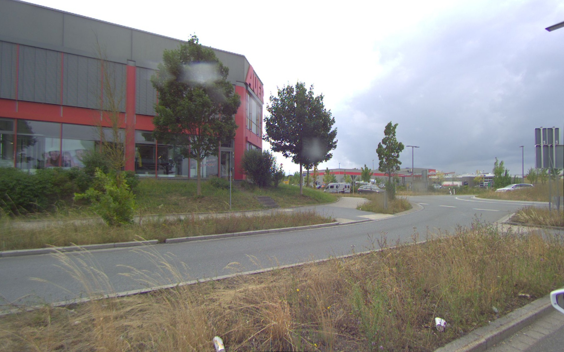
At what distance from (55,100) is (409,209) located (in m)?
23.0

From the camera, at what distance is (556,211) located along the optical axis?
414 inches

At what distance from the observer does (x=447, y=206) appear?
1687 cm

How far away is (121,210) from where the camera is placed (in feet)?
28.3

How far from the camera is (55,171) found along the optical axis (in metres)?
12.8

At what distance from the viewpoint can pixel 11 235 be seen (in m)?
6.75

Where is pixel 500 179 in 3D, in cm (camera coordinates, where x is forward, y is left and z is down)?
(5477, -4095, 24)

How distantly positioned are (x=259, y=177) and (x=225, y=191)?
488 centimetres

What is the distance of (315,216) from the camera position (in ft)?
38.7

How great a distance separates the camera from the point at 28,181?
1146 cm

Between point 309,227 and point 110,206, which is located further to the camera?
point 309,227

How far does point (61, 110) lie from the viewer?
19107 millimetres

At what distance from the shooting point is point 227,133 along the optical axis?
711 inches

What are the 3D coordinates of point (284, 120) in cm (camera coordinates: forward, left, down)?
(2063, -5, -394)

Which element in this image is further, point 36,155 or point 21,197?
point 36,155

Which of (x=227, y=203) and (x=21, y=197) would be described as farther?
(x=227, y=203)

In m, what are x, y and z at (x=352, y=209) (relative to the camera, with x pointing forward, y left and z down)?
(15.64, -3.67, 1.65)

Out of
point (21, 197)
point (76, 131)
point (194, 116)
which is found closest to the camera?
point (21, 197)

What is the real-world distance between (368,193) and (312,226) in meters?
19.1

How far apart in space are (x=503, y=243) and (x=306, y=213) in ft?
23.5

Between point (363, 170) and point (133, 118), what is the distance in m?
60.5

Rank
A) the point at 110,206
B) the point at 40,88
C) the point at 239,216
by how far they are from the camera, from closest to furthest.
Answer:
1. the point at 110,206
2. the point at 239,216
3. the point at 40,88

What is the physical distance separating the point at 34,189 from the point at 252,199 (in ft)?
33.1
